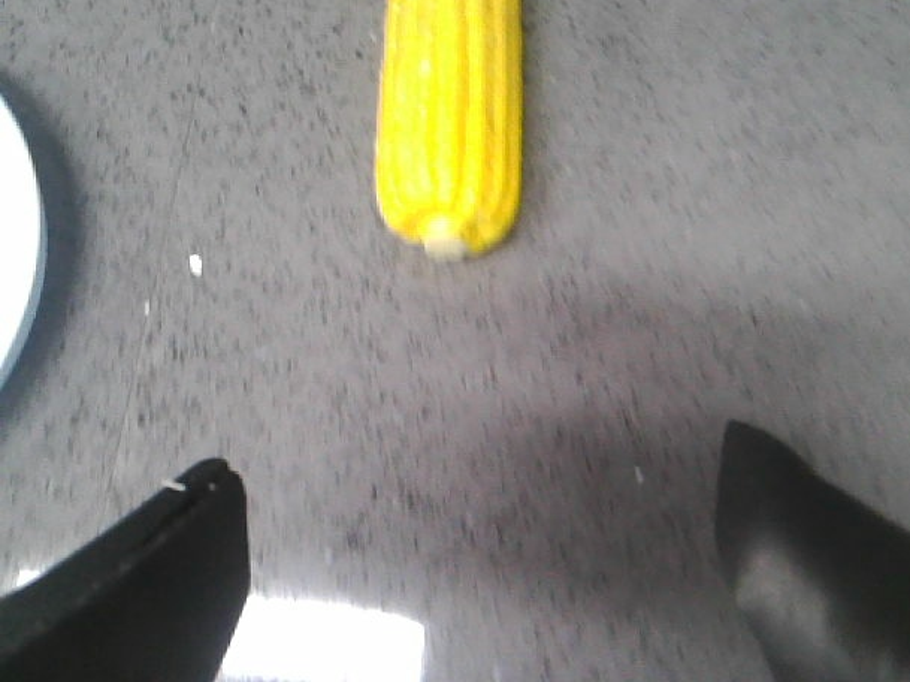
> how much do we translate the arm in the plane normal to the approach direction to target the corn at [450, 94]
0.5 in left / 2.0 in up
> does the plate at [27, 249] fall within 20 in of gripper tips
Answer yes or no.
yes
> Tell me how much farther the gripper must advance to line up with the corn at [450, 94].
5.9 in
